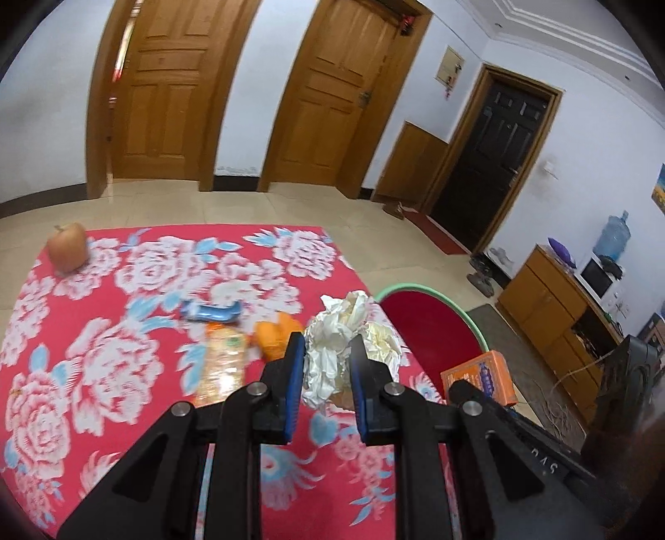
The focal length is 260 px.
the flowered cloth at pixel (125, 332) camera distance	0.21 m
point (342, 115) depth	1.94 m
3D dist point (227, 175) to point (342, 115)	1.14 m
farther target (the orange packet at pixel (222, 357), the blue wrapper at pixel (212, 311))	the blue wrapper
distant one of point (183, 346), point (168, 203)	point (168, 203)
point (296, 160) z distance from camera	2.06 m
